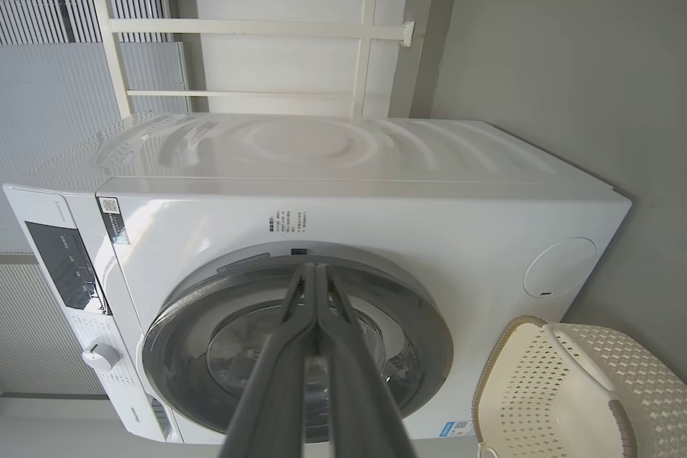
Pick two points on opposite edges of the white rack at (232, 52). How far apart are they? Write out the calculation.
True size ~ 72.9 cm
Edges: (105, 52), (369, 52)
Size in pixels = 369 - 105 = 264 px
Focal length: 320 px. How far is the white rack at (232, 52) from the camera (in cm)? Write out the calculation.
Distance from the camera = focal length * true size / size in pixels = 320 * 72.9 / 264 = 88.4 cm
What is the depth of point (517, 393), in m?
0.510
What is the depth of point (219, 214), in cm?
37.2
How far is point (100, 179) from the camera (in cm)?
38.4
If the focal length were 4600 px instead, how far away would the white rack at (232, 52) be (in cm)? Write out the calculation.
Distance from the camera = focal length * true size / size in pixels = 4600 * 72.9 / 264 = 1270.2 cm
